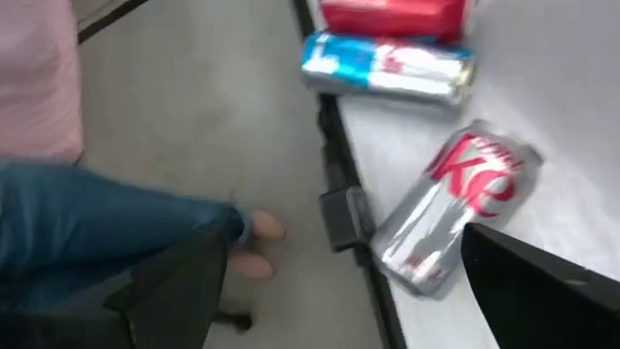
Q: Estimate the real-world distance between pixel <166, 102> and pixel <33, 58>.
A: 2.1 feet
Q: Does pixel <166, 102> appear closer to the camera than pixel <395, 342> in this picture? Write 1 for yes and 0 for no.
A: 0
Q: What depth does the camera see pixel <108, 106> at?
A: 5.4 feet
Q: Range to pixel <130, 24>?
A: 5.4 feet
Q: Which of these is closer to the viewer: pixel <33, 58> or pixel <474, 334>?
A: Pixel <474, 334>
